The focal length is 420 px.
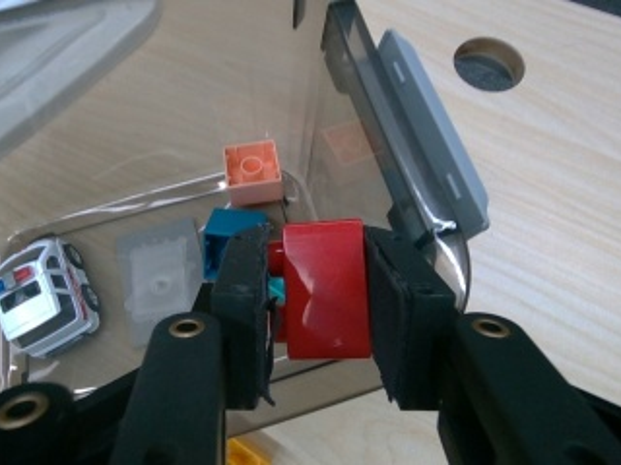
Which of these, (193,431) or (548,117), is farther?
(548,117)

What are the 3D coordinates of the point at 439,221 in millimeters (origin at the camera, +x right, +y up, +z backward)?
(37, 3, -126)

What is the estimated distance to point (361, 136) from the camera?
0.16 meters

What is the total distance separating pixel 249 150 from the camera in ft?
0.82

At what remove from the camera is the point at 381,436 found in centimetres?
22.2

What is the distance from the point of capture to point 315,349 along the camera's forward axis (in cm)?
9.7

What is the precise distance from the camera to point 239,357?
7.7 cm

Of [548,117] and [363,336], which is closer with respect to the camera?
[363,336]

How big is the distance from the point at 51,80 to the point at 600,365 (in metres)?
0.40

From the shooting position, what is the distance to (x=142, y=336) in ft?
0.76

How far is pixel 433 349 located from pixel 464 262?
51 mm

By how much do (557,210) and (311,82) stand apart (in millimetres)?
180

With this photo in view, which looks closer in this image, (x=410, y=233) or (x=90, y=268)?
(x=410, y=233)

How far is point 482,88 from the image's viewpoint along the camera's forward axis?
308 millimetres

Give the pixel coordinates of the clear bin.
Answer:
[410, 154]

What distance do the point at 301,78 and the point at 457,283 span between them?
0.13 metres

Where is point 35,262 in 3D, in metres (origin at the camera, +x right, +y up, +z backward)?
(-0.142, -0.016, -0.206)

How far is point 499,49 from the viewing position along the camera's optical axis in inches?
12.66
